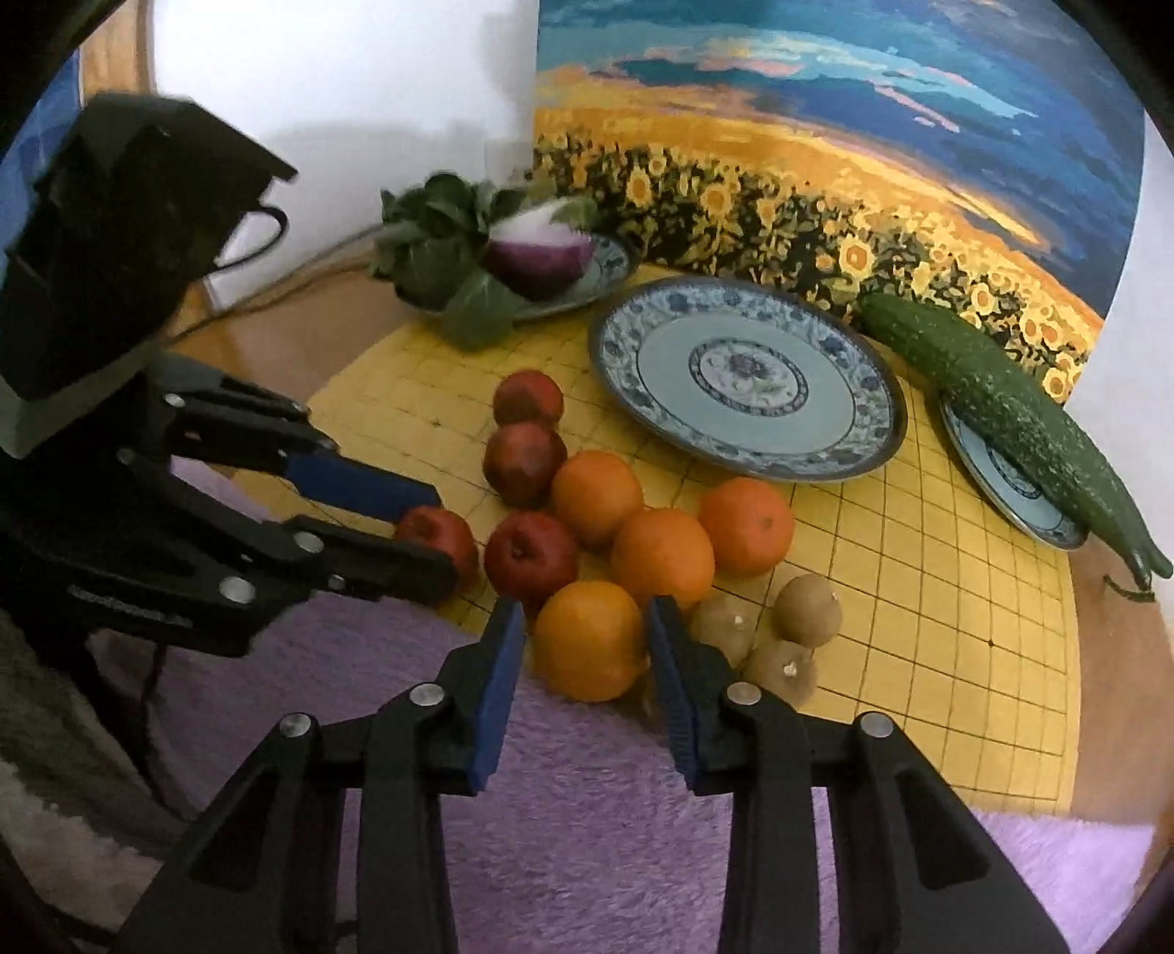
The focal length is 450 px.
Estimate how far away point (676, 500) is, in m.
0.184
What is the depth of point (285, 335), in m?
0.292
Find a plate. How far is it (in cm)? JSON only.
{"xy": [739, 372], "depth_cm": 23.1}
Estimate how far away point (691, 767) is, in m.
0.068
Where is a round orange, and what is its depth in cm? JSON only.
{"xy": [662, 555], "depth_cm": 13.3}
